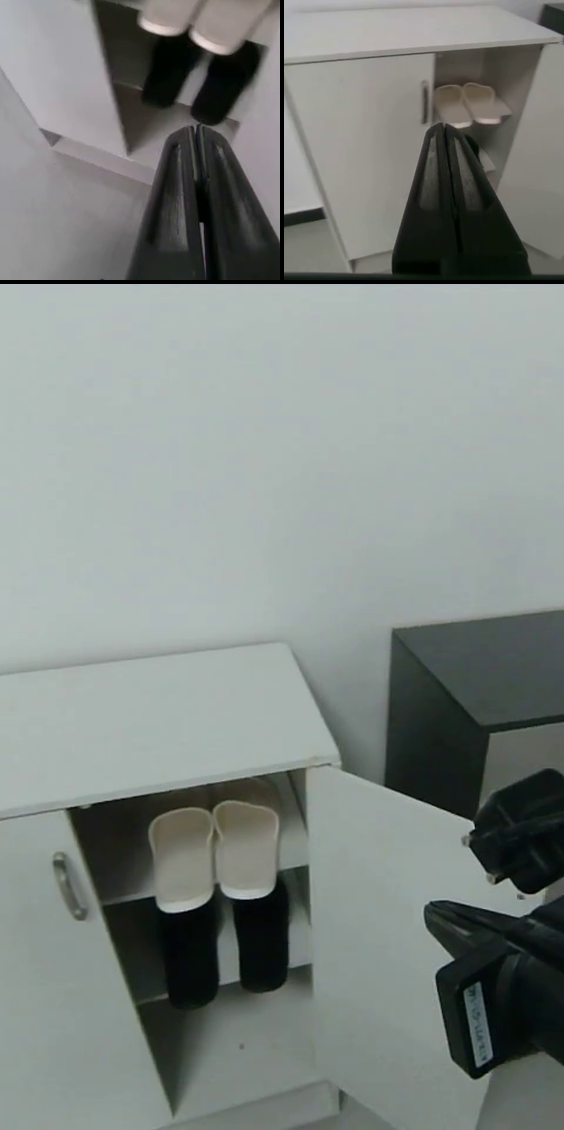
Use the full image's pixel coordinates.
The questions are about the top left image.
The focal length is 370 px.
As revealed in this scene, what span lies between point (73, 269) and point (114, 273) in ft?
0.343

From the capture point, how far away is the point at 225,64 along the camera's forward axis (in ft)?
2.121

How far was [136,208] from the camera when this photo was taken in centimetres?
94.3

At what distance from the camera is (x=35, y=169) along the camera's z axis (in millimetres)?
1025

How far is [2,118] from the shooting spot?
111.5cm

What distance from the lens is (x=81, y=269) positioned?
0.913 meters

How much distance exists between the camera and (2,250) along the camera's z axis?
3.149ft

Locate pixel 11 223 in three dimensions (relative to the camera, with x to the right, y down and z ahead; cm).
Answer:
(-33.7, 22.0, 98.2)

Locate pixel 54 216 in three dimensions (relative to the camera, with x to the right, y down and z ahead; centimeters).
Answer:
(-22.4, 20.2, 97.2)

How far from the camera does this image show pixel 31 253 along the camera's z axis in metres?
0.945

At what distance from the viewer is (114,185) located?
3.183 ft

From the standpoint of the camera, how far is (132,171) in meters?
0.958

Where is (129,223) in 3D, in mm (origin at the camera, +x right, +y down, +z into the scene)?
(-28, 215, 941)
